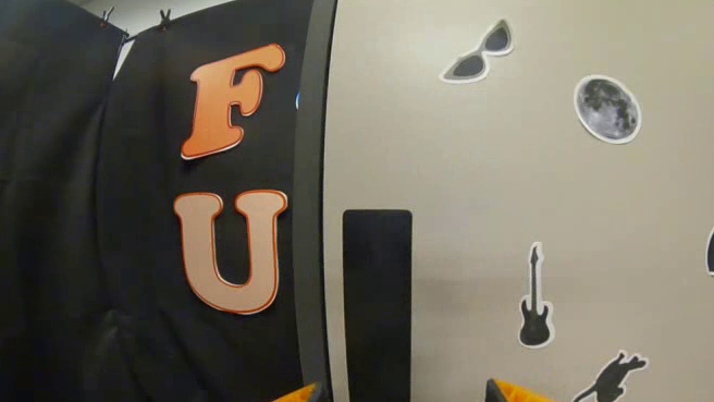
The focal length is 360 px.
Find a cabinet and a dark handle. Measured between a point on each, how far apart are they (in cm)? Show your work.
Cabinet: pixel (563, 268), depth ≈ 19.3 cm
Dark handle: pixel (378, 330), depth ≈ 20.0 cm
Difference in the image plane ≈ 11.5 cm
Depth difference = 20.0 - 19.3 = 0.7 cm
Total distance = sqrt(difference in the image plane^2 + depth difference^2) = sqrt(11.5^2 + 0.7^2) = 11.5 cm
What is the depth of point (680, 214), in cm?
18.6
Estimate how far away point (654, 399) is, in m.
0.19
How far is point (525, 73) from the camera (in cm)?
19.2
